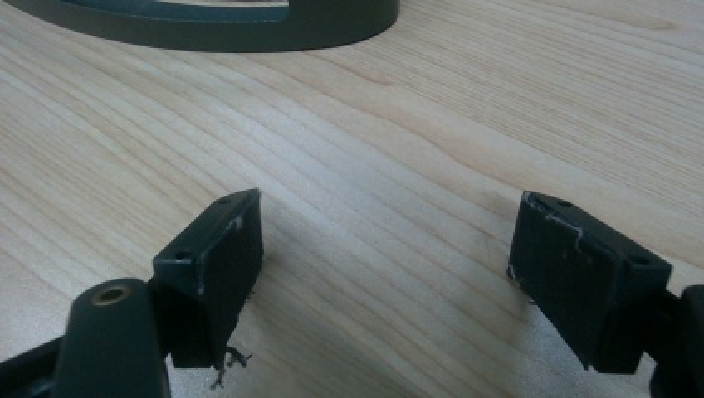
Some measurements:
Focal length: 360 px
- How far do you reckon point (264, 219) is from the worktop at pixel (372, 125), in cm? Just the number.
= 6.8
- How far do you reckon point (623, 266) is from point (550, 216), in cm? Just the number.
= 2.2
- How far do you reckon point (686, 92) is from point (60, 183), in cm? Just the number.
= 30.6
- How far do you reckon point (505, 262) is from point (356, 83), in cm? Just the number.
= 11.2
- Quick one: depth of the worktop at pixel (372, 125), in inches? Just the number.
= 6.9
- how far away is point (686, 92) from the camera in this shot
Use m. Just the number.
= 0.181
